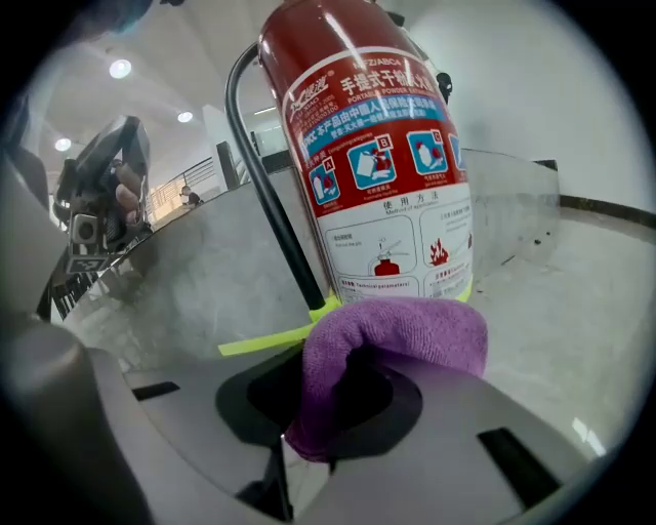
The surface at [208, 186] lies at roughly 4.55 m from the camera.
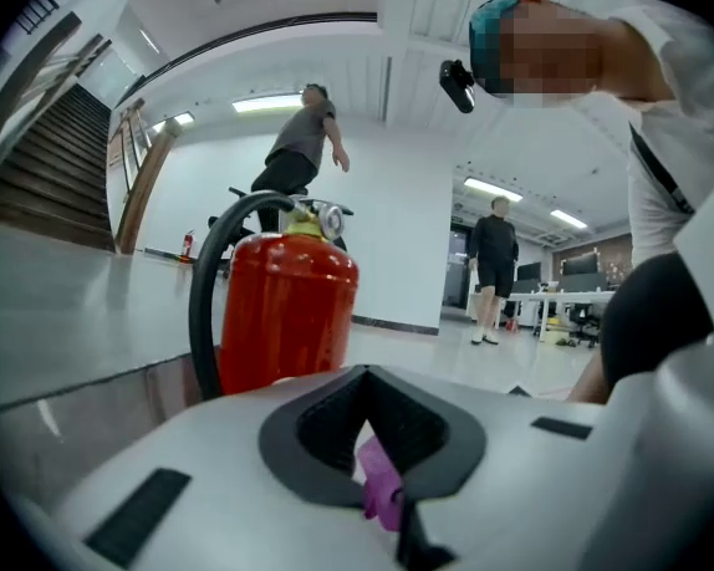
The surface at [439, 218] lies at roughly 2.09 m from the camera.
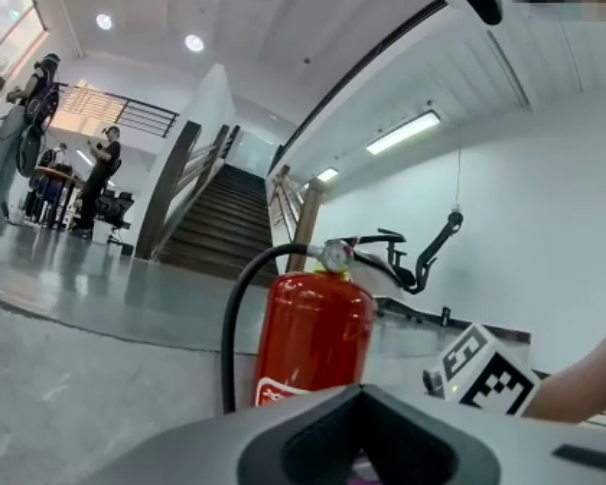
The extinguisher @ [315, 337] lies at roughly 0.19 m from the camera.
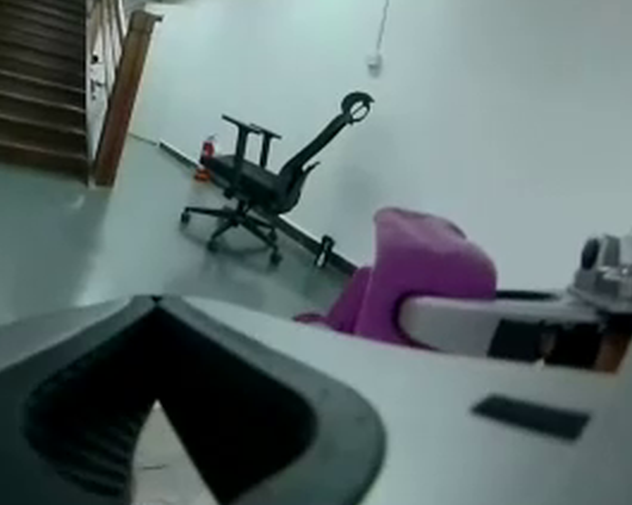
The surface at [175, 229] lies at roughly 2.01 m from the camera.
